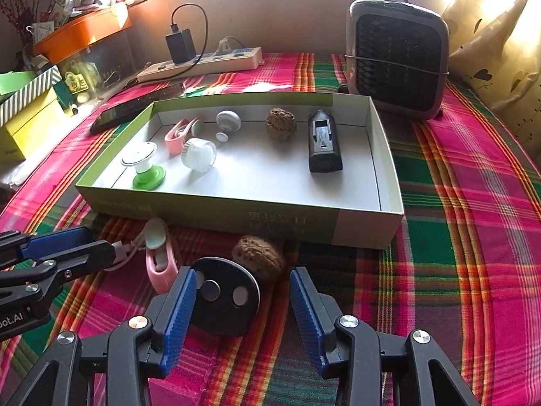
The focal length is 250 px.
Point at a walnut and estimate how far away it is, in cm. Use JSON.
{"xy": [280, 123], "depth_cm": 21.1}
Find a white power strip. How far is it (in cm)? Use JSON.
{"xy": [241, 58], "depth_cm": 38.4}
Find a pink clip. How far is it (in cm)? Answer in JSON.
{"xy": [181, 133], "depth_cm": 23.9}
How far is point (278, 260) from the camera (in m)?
0.127
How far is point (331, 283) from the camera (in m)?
0.136
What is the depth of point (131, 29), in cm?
52.3
